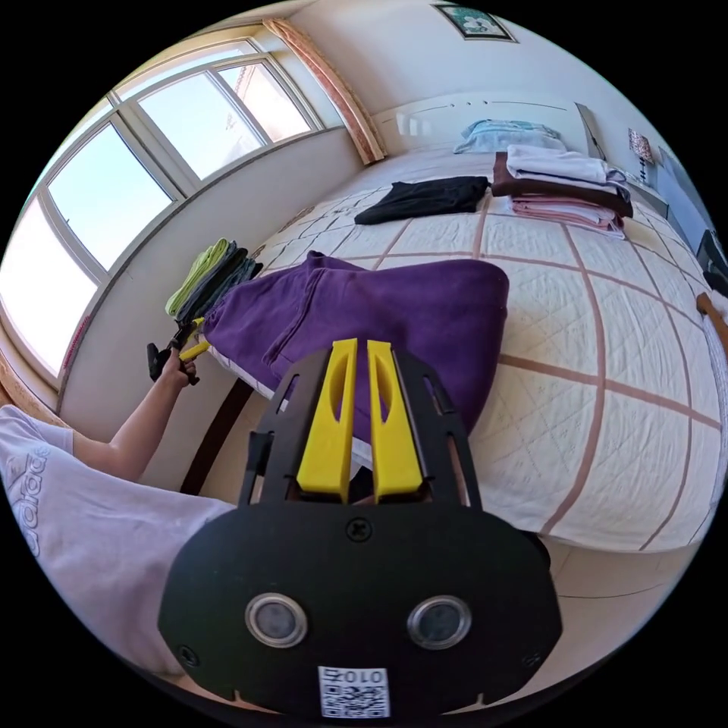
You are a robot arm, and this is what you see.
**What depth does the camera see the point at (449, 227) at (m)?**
0.327 m.

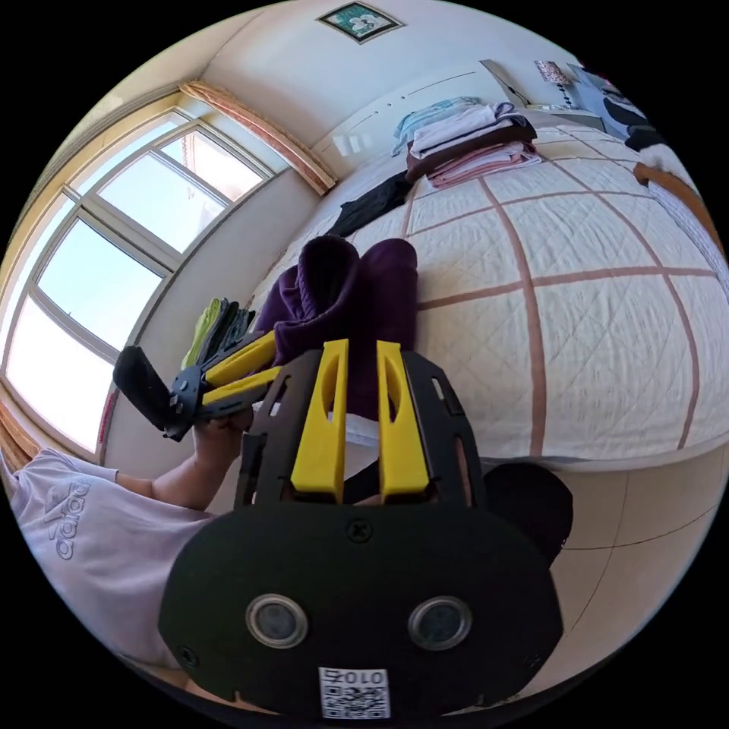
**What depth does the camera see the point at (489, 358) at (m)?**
0.159 m.

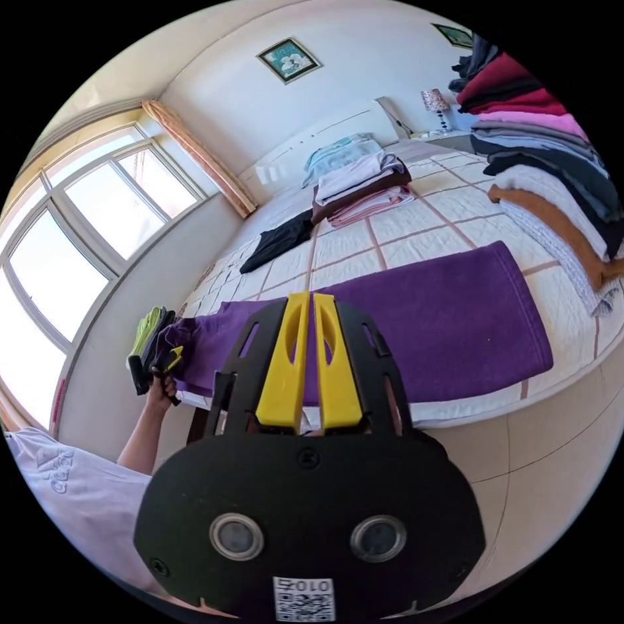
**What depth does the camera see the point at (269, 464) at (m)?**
0.041 m.

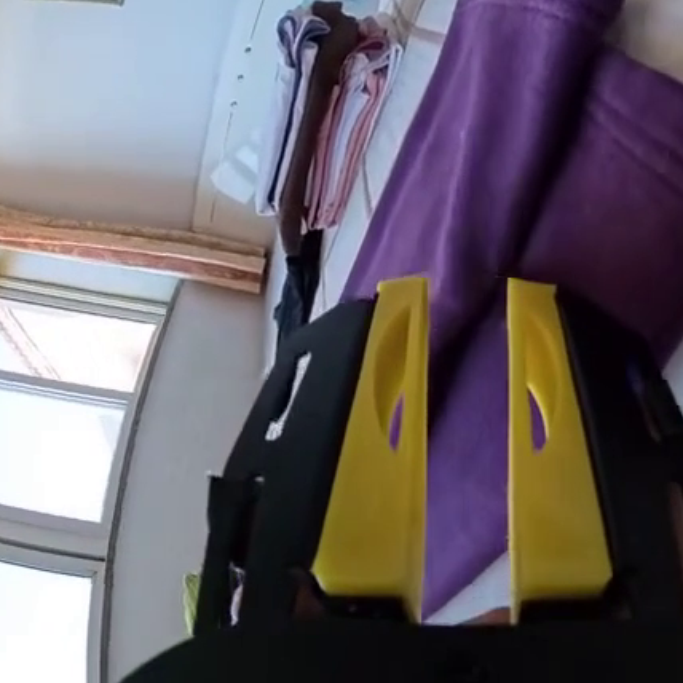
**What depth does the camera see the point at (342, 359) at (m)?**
0.096 m.

